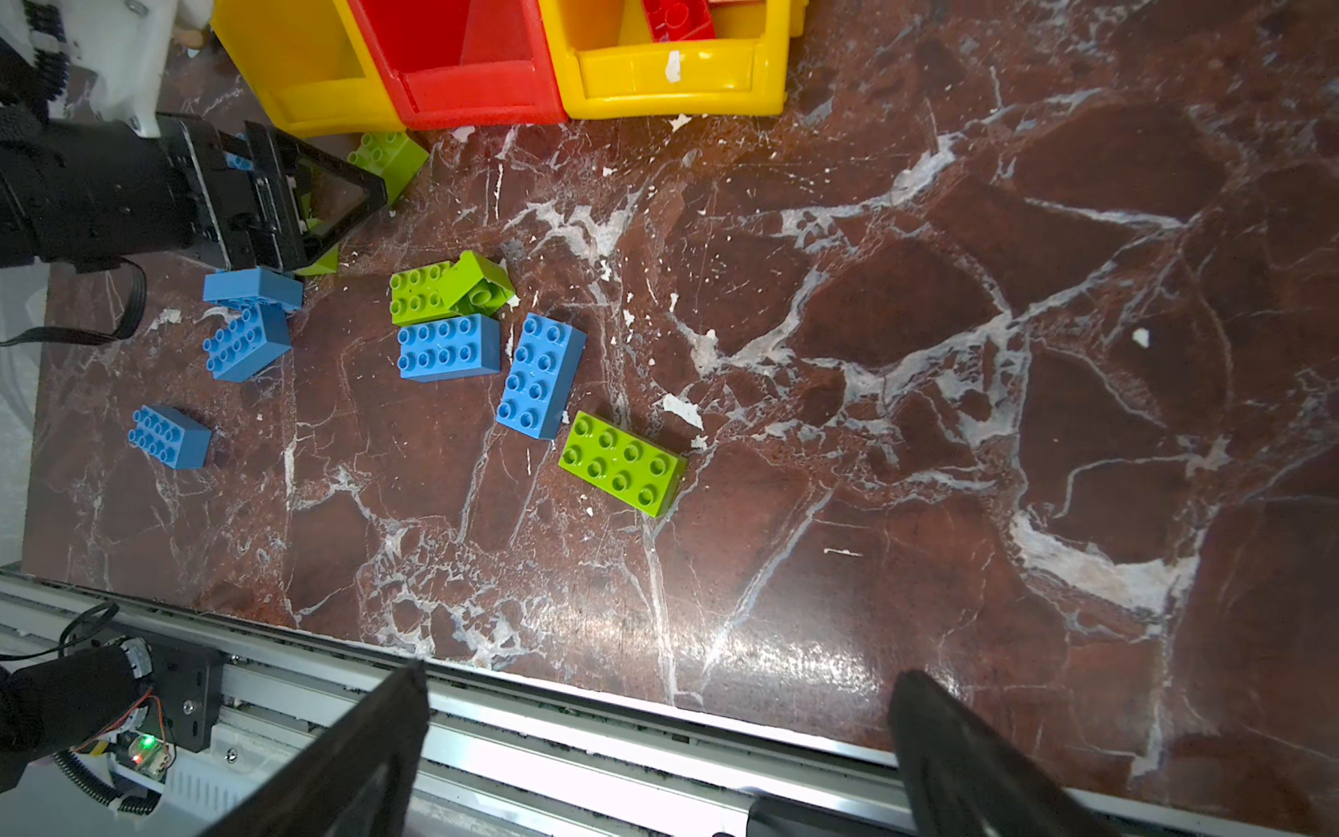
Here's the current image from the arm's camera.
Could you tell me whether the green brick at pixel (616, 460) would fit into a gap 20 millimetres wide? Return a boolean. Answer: False
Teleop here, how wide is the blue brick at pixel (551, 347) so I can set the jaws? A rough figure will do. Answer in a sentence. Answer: It measures about 37 millimetres.
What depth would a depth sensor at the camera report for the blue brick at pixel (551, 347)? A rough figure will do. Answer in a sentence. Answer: The camera is 272 millimetres from the blue brick at pixel (551, 347).
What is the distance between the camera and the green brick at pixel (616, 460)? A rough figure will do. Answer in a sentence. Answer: Its depth is about 253 millimetres.
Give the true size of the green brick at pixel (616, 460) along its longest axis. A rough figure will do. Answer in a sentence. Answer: It's about 66 millimetres long.
